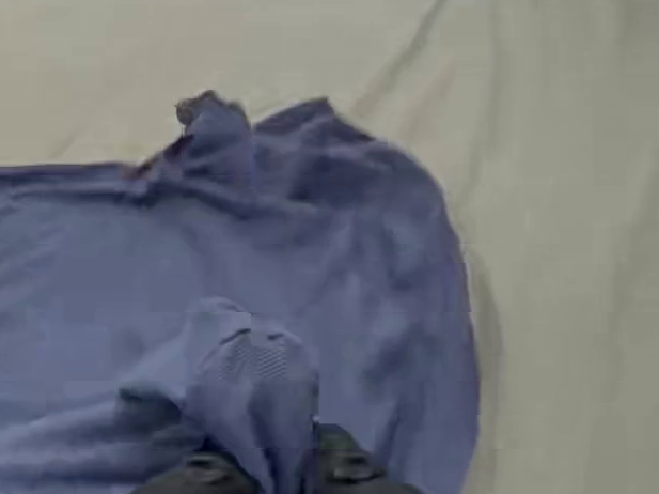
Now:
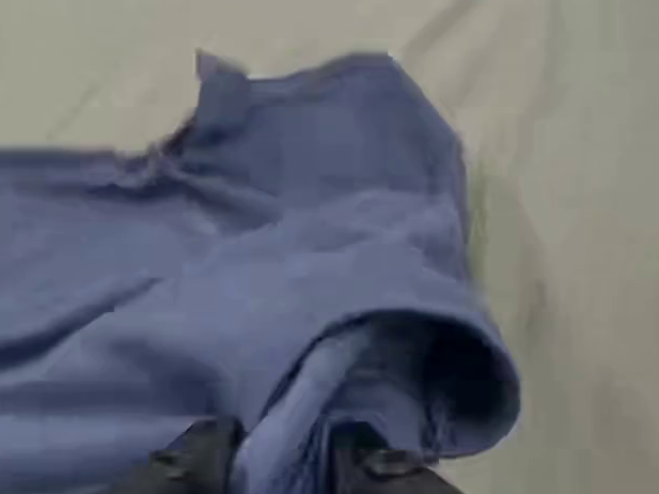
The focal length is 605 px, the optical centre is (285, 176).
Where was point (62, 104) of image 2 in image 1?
[33, 160]
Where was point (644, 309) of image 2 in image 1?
[590, 320]
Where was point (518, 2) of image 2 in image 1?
[462, 49]
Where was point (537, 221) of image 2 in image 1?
[485, 248]
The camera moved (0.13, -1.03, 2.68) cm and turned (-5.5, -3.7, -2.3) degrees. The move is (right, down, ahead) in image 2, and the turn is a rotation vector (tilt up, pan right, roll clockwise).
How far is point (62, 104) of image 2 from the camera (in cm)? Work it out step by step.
Same point in image 1: (33, 160)
Lens distortion: too large to triangulate
Estimated depth ≈ 50.9 cm
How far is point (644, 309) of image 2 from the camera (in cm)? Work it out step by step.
Same point in image 1: (590, 320)
Lens distortion: too large to triangulate
Estimated depth ≈ 27.9 cm
